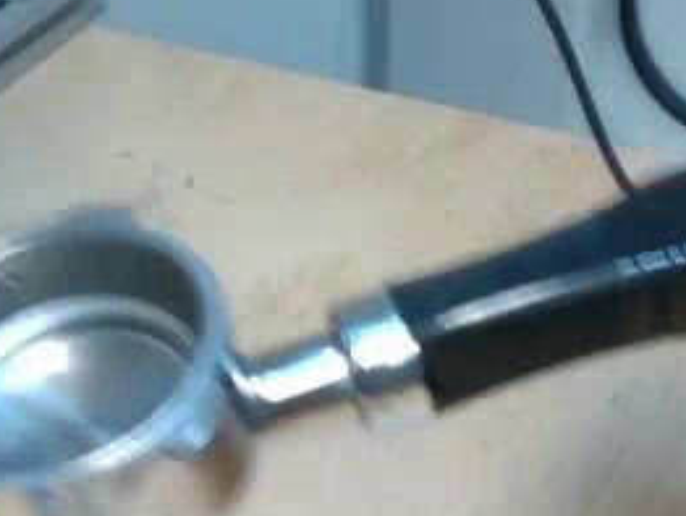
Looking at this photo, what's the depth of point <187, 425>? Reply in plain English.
The photo places point <187, 425> at a depth of 26.7 cm.
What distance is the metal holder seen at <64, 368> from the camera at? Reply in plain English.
The photo places the metal holder seen at <64, 368> at a depth of 30.5 cm.
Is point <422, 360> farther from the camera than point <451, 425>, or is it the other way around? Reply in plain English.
Of point <422, 360> and point <451, 425>, the one farther from the camera is point <451, 425>.
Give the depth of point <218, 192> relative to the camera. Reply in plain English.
Along the camera's viewing axis, point <218, 192> is 66.8 cm out.
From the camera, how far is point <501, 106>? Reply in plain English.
In this image, the depth of point <501, 106> is roughly 151.9 cm.
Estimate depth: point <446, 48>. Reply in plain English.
The camera sees point <446, 48> at a depth of 150.3 cm.
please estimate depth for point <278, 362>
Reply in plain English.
From the lens, point <278, 362> is about 28.5 cm away.
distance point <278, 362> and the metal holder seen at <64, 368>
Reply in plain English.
The distance from point <278, 362> to the metal holder seen at <64, 368> is 4.7 cm.
